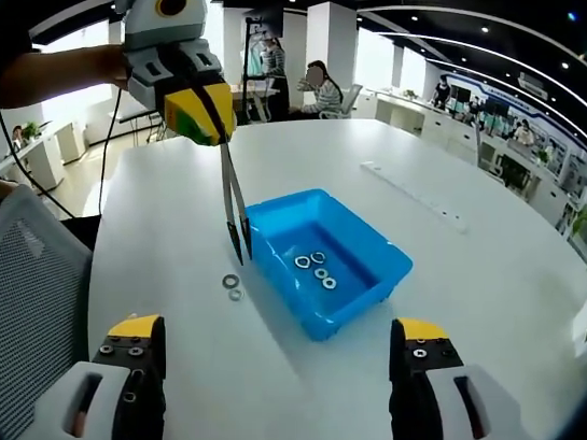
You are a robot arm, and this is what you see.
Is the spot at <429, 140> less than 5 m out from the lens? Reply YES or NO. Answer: YES
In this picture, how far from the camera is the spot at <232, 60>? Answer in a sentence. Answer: Measured from the camera, the spot at <232, 60> is 3.25 m away.
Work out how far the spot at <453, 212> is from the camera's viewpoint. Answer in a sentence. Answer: Along the camera's viewing axis, the spot at <453, 212> is 0.39 m out.
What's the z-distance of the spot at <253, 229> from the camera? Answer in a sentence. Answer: In camera coordinates, the spot at <253, 229> has a depth of 0.24 m.
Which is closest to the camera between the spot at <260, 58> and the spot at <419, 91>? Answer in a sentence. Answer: Of the spot at <260, 58> and the spot at <419, 91>, the camera is closer to the spot at <260, 58>.
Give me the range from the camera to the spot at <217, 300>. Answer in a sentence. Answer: Seen from the camera, the spot at <217, 300> lies at a depth of 0.22 m.
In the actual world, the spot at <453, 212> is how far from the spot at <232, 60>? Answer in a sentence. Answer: The Euclidean distance from the spot at <453, 212> to the spot at <232, 60> measures 4.26 m.
